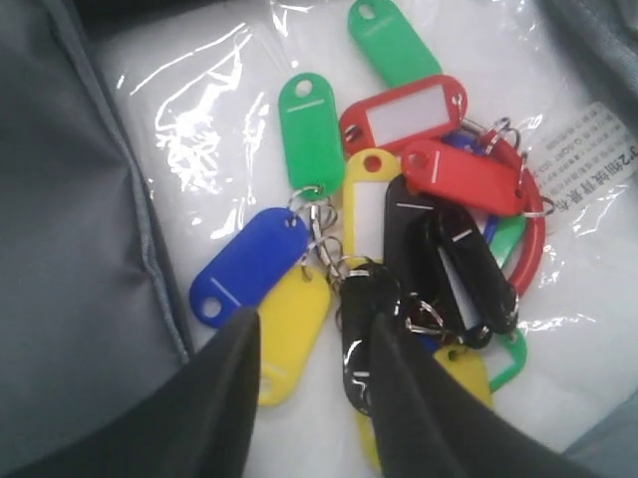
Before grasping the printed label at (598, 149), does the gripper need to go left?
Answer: no
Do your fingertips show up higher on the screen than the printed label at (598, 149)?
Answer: no
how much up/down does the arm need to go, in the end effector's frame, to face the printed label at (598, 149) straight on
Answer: 32 millimeters up
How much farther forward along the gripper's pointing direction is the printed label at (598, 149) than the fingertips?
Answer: 74 millimeters
